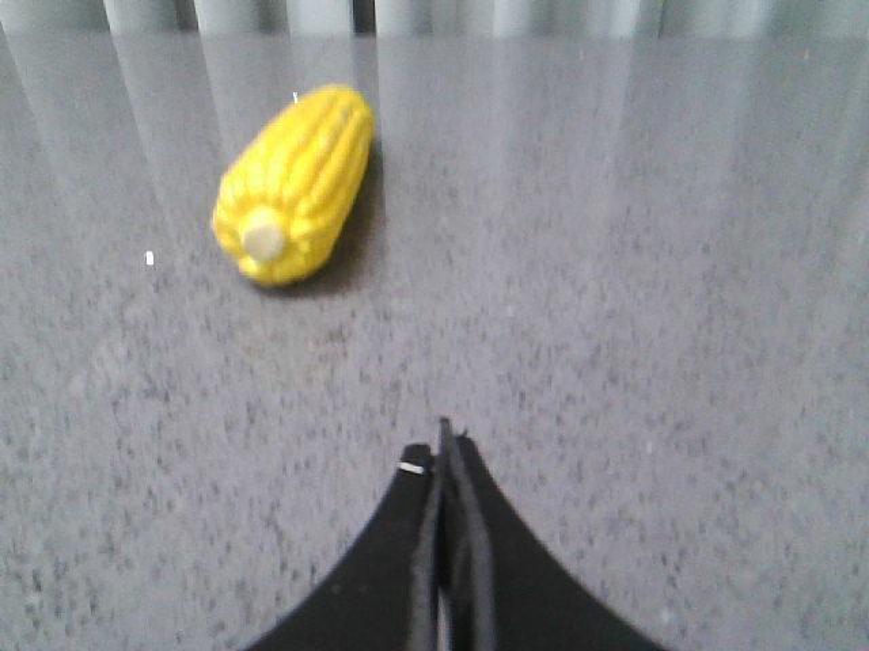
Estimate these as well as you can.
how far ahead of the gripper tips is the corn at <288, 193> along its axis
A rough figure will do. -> 14cm
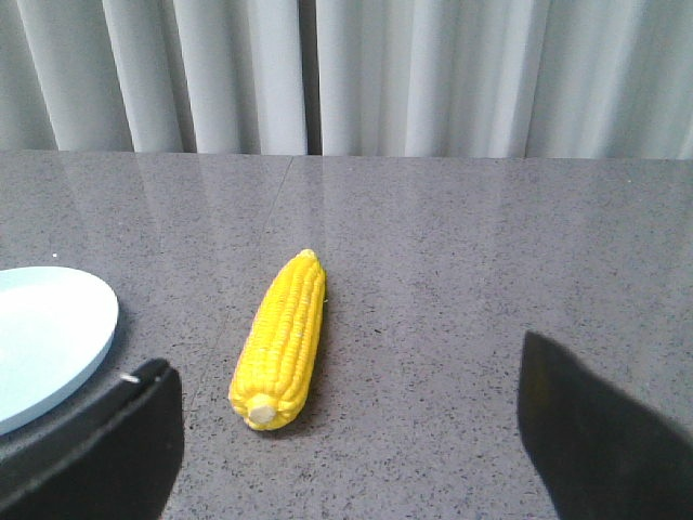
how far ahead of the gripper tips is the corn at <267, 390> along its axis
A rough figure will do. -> 17cm
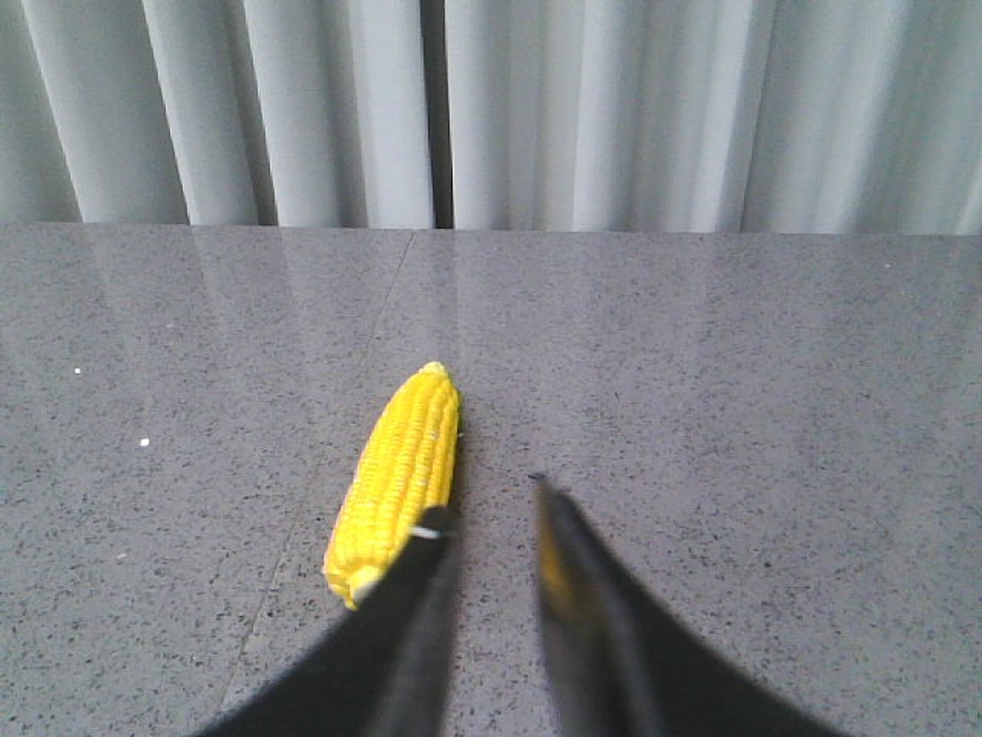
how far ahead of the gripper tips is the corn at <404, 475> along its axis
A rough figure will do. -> 21cm
